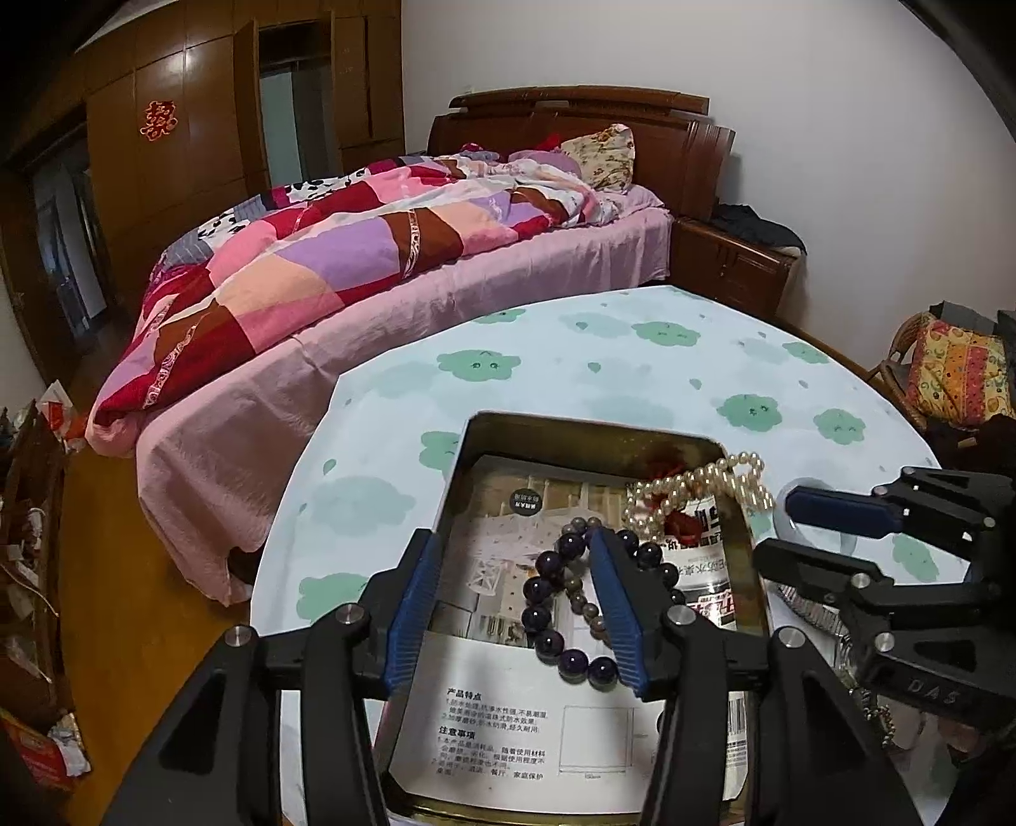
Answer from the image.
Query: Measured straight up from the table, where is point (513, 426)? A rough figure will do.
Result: 3 cm
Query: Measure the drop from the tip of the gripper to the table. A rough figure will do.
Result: 6 cm
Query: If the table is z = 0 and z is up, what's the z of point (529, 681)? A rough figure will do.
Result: 0 cm
